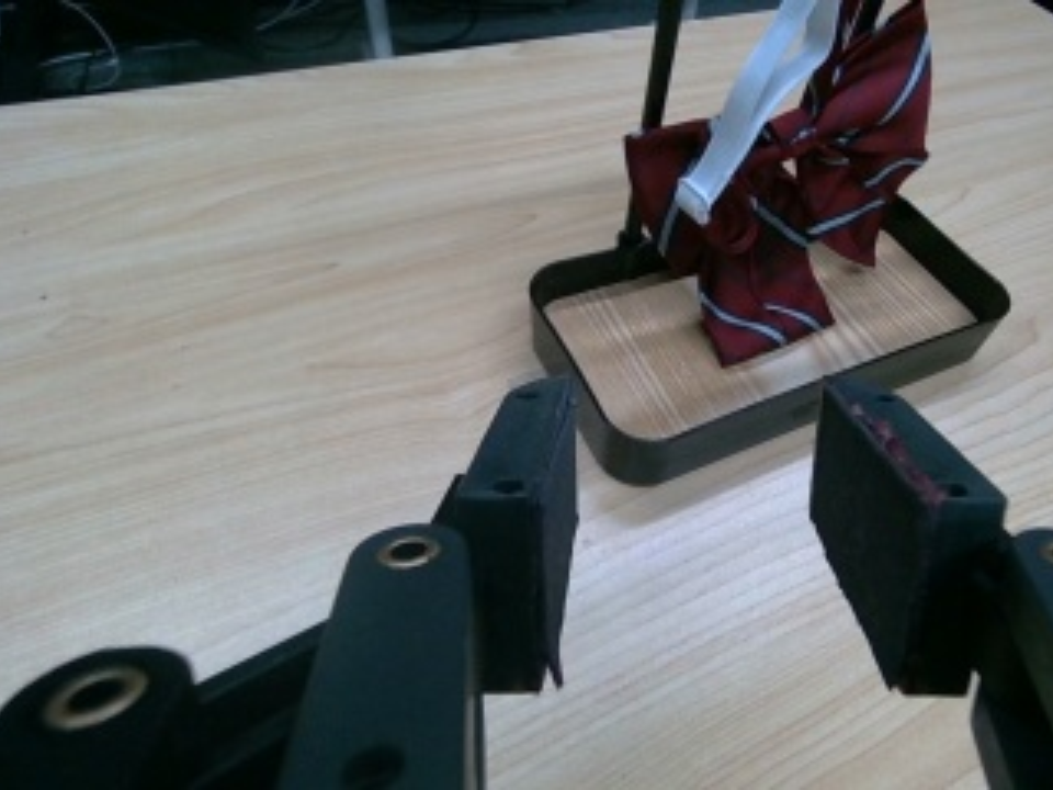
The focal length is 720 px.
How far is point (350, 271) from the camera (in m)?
0.321
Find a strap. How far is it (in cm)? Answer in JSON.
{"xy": [748, 103], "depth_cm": 21.9}
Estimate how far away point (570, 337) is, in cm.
29.8
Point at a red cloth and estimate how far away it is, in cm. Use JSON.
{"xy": [847, 139], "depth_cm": 28.1}
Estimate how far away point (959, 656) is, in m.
0.077
